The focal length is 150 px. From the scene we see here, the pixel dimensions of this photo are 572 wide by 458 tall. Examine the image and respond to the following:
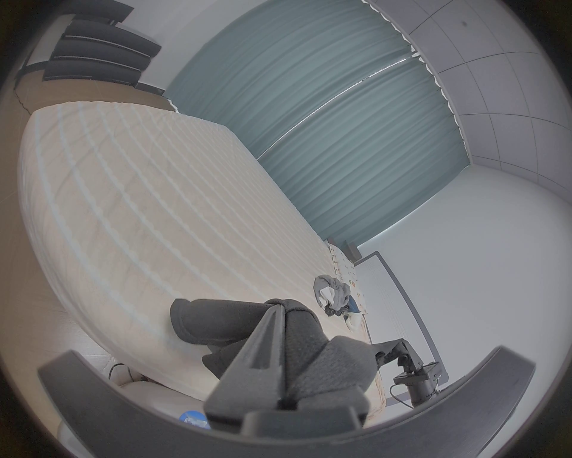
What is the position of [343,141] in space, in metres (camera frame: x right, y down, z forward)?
(0.626, -0.955, 1.492)

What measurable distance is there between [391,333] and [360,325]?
0.259 metres

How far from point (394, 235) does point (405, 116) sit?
4.751ft

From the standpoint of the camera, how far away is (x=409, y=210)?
1728 mm

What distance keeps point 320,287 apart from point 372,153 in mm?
1588

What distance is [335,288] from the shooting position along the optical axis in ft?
2.613

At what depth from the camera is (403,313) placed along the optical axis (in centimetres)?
95.6

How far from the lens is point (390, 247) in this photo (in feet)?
5.258

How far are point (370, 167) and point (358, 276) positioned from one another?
1.246 m

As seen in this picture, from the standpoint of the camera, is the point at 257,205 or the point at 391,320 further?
the point at 391,320

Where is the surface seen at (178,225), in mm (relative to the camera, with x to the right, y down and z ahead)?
(-268, -9, 340)

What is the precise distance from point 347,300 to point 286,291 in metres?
0.422

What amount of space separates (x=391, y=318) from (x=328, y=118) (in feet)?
6.543

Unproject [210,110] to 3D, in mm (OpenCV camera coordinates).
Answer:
(-888, -1389, 1434)

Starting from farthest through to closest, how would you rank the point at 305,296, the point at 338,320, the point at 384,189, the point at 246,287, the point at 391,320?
the point at 384,189
the point at 391,320
the point at 338,320
the point at 305,296
the point at 246,287

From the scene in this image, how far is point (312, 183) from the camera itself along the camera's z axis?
173.2 centimetres

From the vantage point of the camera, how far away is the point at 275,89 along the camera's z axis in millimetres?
1309

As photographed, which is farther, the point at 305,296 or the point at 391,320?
the point at 391,320

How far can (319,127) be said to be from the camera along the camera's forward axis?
1457 millimetres

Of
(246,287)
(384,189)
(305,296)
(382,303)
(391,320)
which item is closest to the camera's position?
(246,287)

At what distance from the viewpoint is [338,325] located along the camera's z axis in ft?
2.486

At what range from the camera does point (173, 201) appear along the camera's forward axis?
35.9cm
